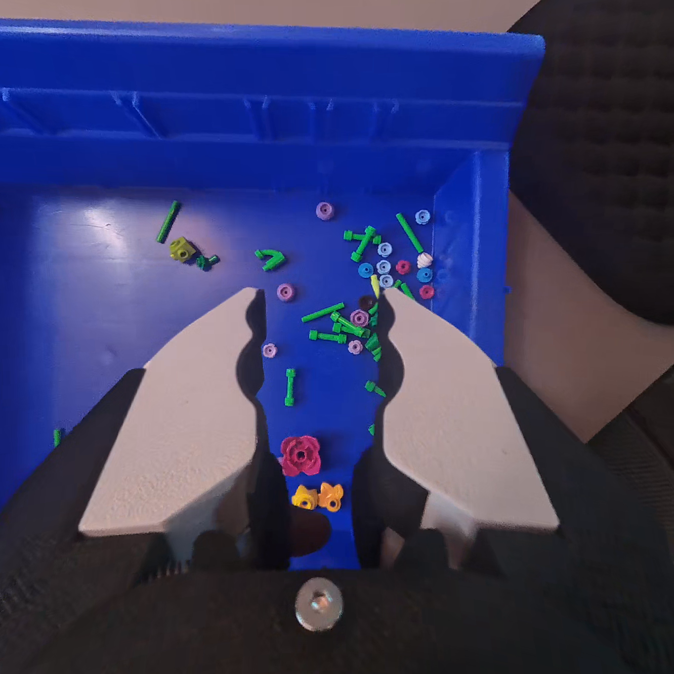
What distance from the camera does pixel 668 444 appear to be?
0.320 m

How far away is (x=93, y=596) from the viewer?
0.176 ft

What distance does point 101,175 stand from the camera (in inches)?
7.87

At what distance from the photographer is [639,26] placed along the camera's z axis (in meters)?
0.202

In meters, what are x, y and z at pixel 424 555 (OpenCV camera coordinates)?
(0.012, 0.030, 0.059)

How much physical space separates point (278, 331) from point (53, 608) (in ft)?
0.556

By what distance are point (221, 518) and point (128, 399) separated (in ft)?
0.109

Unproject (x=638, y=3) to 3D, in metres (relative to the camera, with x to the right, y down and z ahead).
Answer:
(0.149, -0.165, 0.201)

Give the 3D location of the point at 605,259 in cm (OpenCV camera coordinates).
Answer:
(13.6, -4.0, 21.0)

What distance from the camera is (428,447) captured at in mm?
75

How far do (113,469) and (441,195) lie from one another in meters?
0.191

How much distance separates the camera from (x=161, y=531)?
62 millimetres

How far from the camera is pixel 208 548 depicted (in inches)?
2.31

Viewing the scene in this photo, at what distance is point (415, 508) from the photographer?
70 millimetres

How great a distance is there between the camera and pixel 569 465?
0.239 ft
